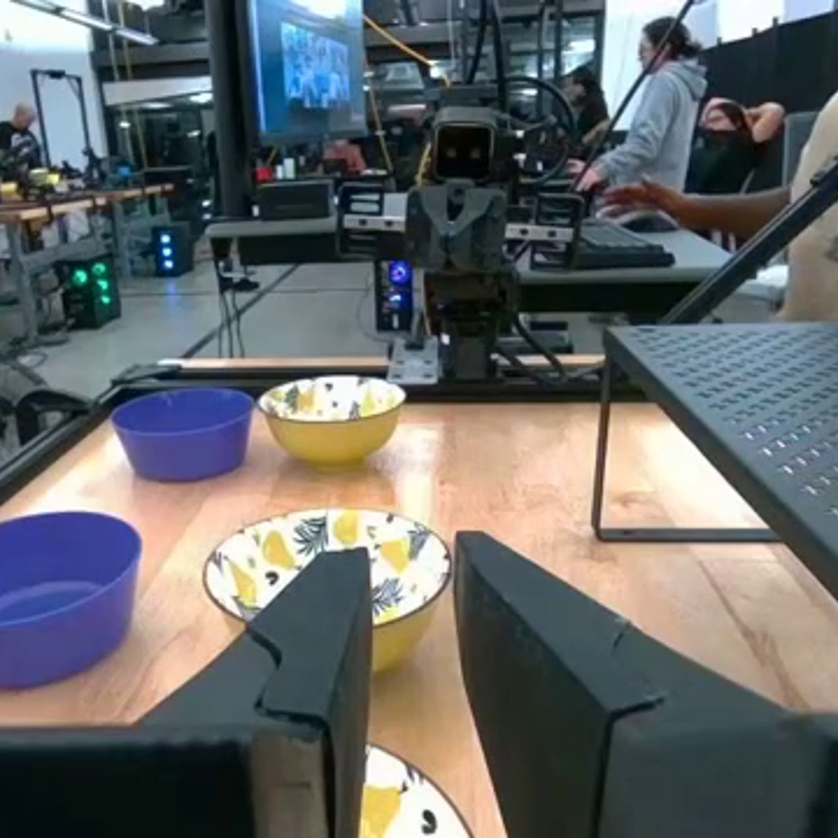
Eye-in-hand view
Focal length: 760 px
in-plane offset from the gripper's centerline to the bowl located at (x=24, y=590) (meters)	left: 0.197, down: 0.192
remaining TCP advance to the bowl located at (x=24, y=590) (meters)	0.296
